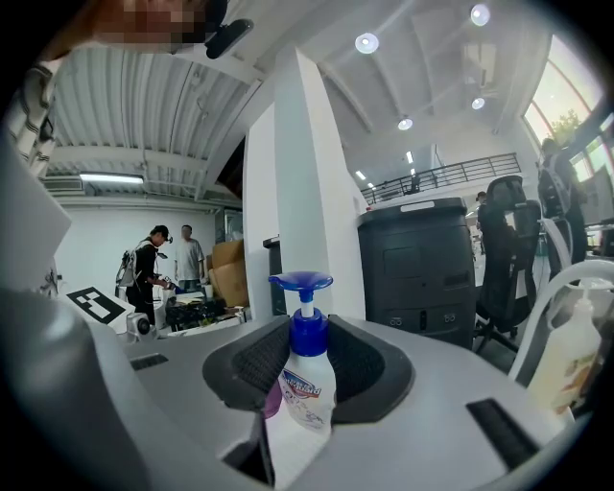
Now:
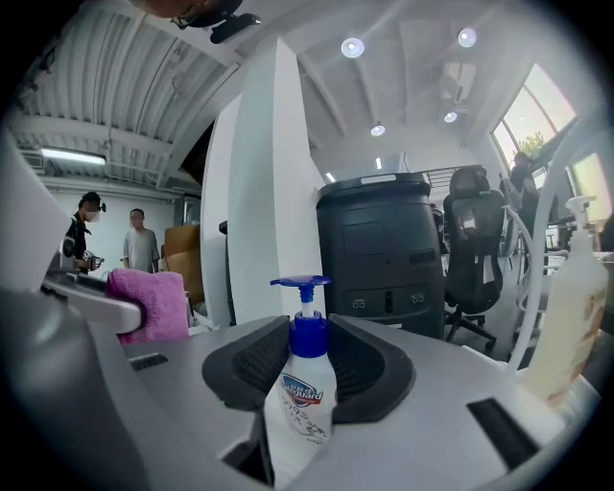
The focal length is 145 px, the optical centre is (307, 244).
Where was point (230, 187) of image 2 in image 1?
[281, 222]
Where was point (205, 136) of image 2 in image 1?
[238, 151]
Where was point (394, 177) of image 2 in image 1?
[432, 204]
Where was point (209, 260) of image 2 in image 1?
[254, 271]
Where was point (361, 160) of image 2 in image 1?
[391, 156]
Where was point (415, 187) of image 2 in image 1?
[451, 210]
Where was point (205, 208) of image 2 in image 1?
[247, 222]
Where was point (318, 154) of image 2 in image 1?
[346, 154]
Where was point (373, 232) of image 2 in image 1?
[411, 256]
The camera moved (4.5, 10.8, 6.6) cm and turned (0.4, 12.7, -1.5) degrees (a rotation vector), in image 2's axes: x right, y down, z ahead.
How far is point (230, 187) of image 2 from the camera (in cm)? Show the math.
Match in image 1: (281, 222)
Lens distortion: too large to triangulate
Estimated depth ≈ 43.0 cm
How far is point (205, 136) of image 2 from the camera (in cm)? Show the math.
Match in image 1: (238, 151)
Lens distortion: too large to triangulate
Estimated depth ≈ 143.1 cm
